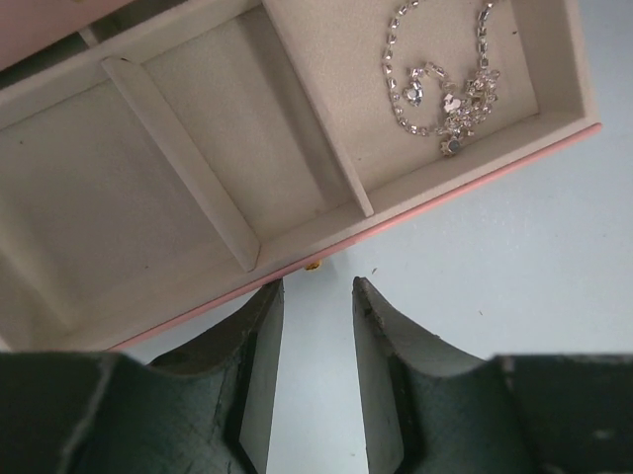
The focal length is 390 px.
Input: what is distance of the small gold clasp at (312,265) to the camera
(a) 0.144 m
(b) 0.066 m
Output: a
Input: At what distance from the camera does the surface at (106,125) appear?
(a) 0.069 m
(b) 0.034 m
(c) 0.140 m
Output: c
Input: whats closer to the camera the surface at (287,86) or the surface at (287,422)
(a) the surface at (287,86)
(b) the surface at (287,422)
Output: a
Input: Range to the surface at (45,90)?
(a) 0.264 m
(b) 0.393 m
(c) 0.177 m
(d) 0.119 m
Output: d
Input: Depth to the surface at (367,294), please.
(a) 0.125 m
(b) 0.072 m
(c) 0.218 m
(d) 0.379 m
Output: a
